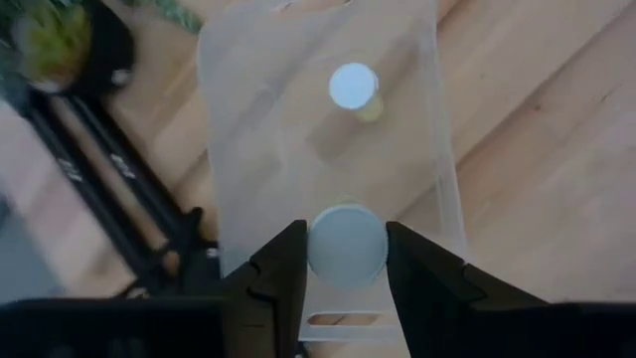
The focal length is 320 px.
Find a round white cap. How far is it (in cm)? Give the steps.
Location: (348, 252)
Edge pixels: (348, 205), (348, 287)
Span in the image = 287 − 205 = 82 px
Actual span ≈ 2.9 cm
Depth = focal length × actual span / span in the image = 320 × 2.9 / 82 = 11.3 cm
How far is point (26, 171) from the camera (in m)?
0.378
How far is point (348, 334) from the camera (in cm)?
26.0
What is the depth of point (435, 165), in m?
0.237
